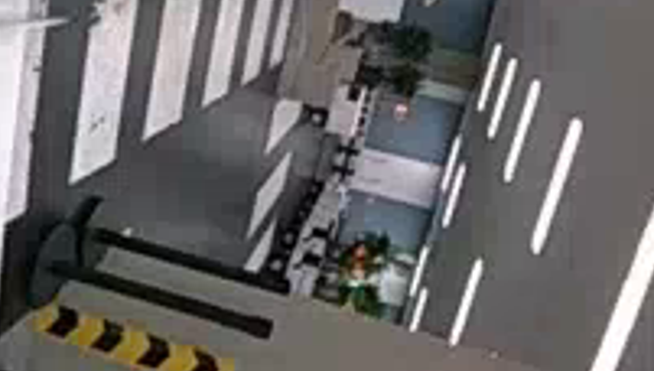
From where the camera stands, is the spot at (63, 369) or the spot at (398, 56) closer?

The spot at (63, 369), by the look of it.

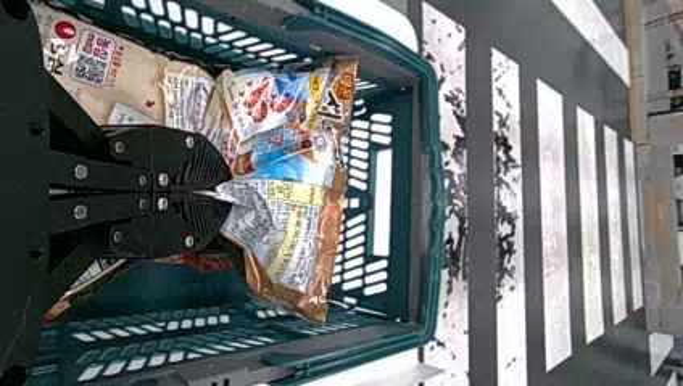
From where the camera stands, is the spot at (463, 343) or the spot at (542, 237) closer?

The spot at (463, 343), by the look of it.

